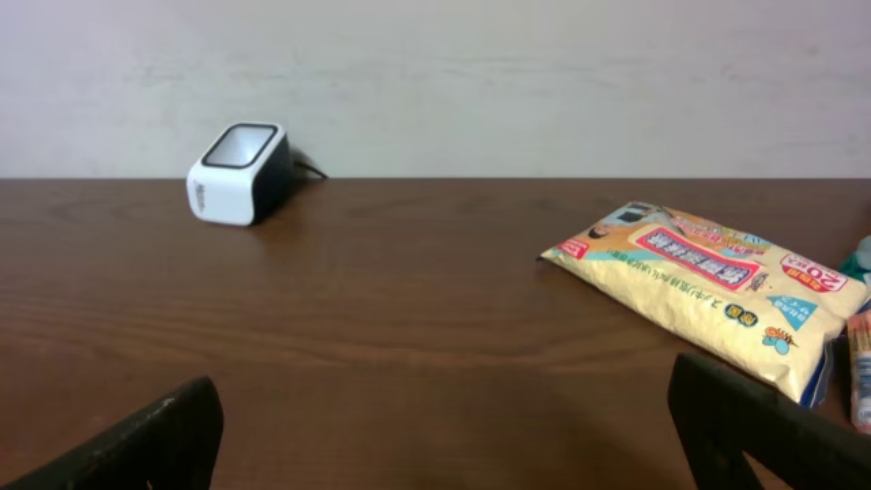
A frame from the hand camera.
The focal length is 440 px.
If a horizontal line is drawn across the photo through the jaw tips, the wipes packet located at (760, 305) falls above it.
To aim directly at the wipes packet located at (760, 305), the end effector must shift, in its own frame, down.
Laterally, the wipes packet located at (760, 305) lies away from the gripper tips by 22.9 centimetres right.
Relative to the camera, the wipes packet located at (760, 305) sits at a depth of 30.7 centimetres.
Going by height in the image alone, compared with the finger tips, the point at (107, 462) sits lower.
